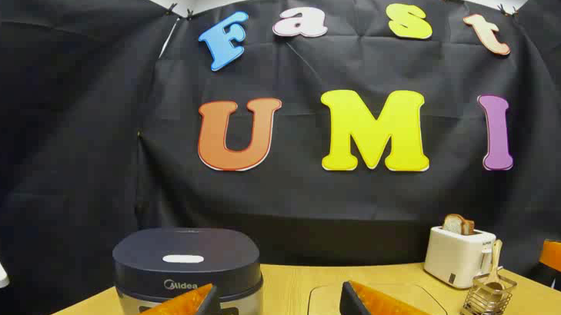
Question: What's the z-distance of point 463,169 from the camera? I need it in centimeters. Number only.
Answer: 60.2

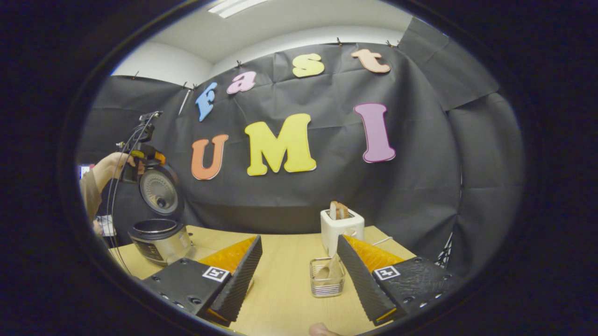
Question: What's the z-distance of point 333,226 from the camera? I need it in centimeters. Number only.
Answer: 43.0

